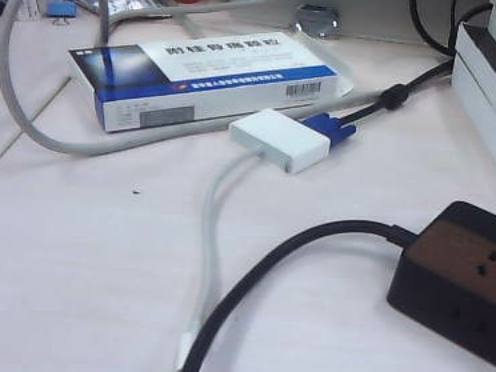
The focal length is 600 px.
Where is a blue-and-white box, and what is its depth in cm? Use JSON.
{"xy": [152, 84], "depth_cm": 42.9}
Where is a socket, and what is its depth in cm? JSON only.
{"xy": [475, 279], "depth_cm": 28.2}
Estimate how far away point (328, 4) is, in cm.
60.6
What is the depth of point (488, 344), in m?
0.279
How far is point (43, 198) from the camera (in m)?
0.349
